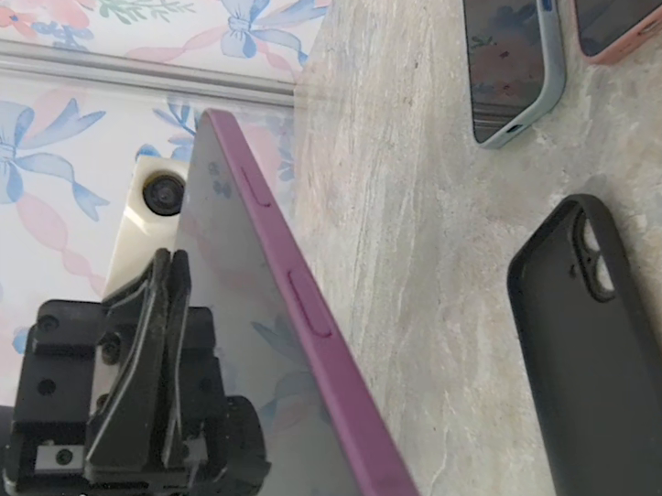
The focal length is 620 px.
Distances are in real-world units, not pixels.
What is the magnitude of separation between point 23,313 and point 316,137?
41.0 centimetres

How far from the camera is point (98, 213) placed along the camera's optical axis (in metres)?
0.834

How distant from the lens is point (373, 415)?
85 millimetres

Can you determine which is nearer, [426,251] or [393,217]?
[426,251]

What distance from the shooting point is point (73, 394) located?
246 millimetres

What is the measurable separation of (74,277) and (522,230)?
645 millimetres

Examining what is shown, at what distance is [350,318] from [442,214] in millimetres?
205

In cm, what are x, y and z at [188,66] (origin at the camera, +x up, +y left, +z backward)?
(25.1, 21.1, -89.9)

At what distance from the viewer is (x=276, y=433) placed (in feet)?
0.367

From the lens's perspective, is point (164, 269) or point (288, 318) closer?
point (288, 318)

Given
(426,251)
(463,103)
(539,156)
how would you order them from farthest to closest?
(426,251)
(463,103)
(539,156)

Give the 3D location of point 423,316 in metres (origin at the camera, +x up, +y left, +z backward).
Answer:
(-0.044, -0.063, -0.426)

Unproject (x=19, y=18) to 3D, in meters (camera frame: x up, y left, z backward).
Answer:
(0.282, 0.405, -0.800)

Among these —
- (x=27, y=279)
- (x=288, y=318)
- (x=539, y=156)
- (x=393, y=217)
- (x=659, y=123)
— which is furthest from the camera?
(x=27, y=279)

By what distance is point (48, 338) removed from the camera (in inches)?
9.80

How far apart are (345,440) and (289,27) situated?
0.805 m

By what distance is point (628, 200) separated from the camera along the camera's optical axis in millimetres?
244

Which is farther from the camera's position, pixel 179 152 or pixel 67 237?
pixel 179 152

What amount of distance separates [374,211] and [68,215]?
1.573 feet

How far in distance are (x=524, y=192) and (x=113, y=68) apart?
2.368 feet

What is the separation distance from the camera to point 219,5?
782 millimetres

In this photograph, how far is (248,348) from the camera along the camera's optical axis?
0.131m

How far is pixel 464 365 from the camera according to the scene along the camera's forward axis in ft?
1.198
